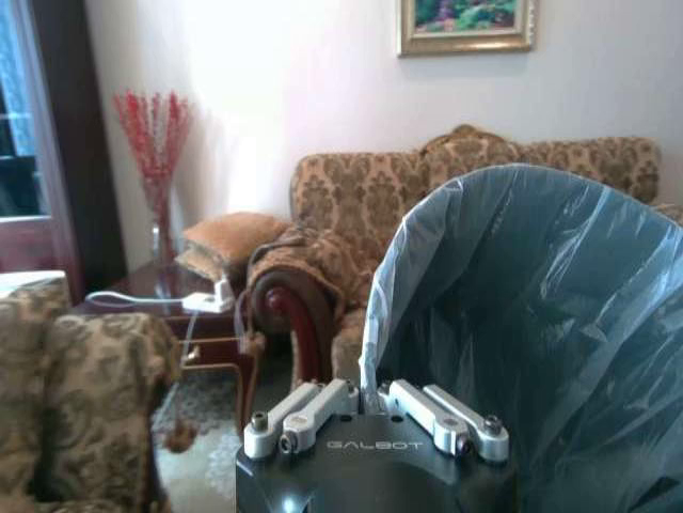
camera depth of point <332, 99>:
2.20 m
point <321, 172> camera range:
1.96 m
closer one (point <355, 135>, point <185, 463>):
point <185, 463>
point <330, 362> camera range:
1.46 m
point <162, 234> camera depth:
2.09 m
